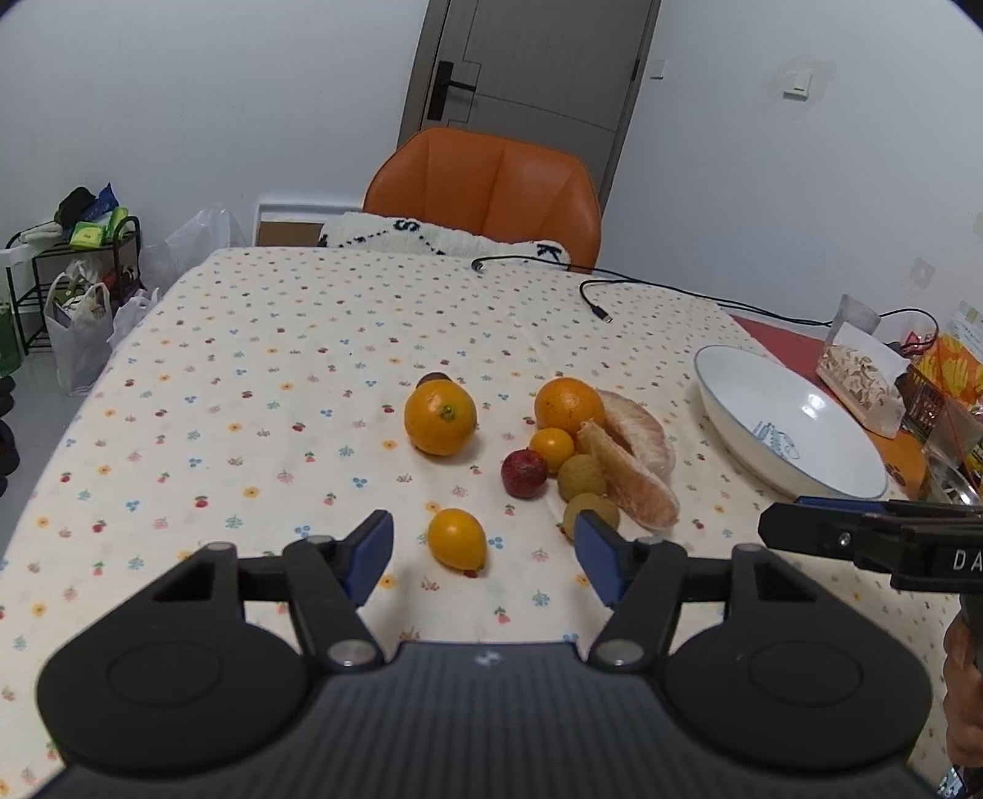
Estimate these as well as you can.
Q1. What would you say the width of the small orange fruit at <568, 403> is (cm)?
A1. 4.1

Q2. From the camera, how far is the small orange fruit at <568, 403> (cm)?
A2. 26.0

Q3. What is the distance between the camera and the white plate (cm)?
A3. 34.4

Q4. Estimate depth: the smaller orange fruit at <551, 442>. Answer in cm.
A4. 24.6

